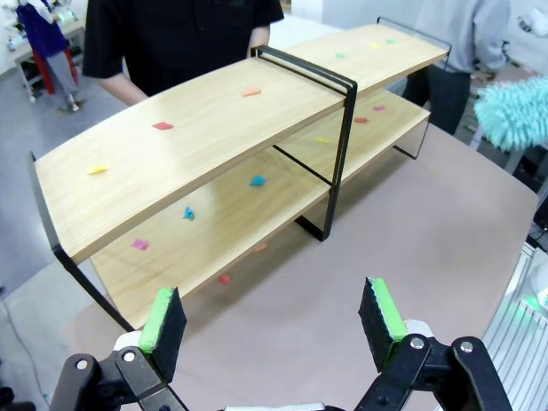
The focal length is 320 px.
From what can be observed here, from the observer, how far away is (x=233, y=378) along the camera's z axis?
1.598 feet

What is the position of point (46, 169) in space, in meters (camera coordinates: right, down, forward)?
(-0.282, -0.045, 0.328)

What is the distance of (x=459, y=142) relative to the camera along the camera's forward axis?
0.92 metres

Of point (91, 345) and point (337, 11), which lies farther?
point (337, 11)

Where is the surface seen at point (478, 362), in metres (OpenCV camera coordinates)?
(0.062, 0.048, 0.076)

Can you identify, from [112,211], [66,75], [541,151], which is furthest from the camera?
[66,75]

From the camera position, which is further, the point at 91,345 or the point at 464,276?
the point at 464,276

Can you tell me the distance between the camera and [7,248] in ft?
5.28

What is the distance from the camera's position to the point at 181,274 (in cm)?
44.4

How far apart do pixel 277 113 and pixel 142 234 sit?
287mm

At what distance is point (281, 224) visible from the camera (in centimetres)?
50.6

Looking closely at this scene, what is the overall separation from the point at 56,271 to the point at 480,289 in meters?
1.91

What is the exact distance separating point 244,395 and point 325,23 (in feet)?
6.75

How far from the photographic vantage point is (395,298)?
0.58 m

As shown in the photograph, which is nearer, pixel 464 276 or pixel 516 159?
pixel 464 276

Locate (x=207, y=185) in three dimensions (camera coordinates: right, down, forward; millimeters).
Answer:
(-117, -35, 559)

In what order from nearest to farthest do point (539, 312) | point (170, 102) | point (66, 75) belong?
point (170, 102), point (539, 312), point (66, 75)

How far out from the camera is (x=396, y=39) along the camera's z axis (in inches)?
24.34

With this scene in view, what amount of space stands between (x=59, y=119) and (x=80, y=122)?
0.34 m

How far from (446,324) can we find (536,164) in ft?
7.63

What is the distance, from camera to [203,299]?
58.6 centimetres

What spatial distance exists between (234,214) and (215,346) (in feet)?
0.78

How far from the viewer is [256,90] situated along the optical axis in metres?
0.43
